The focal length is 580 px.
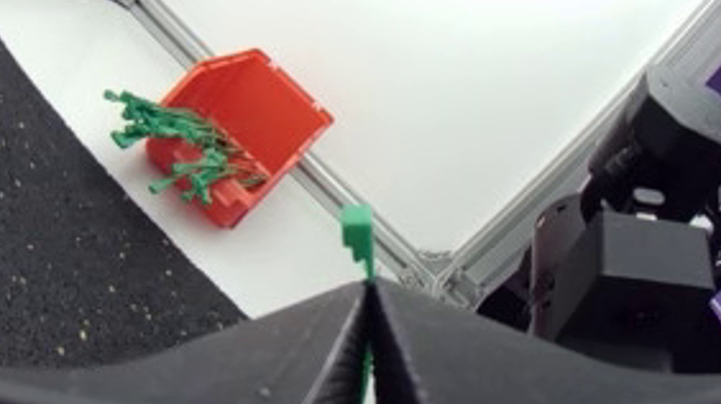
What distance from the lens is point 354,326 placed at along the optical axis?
0.280ft

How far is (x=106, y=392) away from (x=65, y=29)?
2.442 ft

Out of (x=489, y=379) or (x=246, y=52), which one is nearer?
(x=489, y=379)

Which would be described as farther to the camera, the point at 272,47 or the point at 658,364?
the point at 272,47

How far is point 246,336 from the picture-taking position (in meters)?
0.070

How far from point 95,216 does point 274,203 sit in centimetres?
31.9

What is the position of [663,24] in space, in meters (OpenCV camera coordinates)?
(0.439, -0.246, 0.726)

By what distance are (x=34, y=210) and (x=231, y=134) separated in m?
0.369

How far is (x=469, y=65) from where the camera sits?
800 millimetres

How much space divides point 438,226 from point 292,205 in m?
0.230

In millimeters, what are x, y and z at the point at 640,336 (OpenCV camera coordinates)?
(96, 49, 181)

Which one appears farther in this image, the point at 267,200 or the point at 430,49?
the point at 430,49

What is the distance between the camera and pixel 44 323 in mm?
348

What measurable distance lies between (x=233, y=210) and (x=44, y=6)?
38.8cm

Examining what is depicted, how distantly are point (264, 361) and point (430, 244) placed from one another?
837 mm

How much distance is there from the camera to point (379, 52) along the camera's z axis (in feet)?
2.688

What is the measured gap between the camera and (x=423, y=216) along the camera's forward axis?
34.59 inches

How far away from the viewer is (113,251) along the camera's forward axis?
45.2cm

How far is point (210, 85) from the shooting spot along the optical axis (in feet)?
2.077

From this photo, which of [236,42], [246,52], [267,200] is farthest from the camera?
[236,42]

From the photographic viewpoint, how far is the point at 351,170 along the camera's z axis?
88.0 centimetres

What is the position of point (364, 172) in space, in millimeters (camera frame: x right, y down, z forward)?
(6, -44, 877)

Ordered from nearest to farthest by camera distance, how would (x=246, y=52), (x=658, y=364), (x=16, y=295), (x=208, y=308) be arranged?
1. (x=658, y=364)
2. (x=16, y=295)
3. (x=208, y=308)
4. (x=246, y=52)
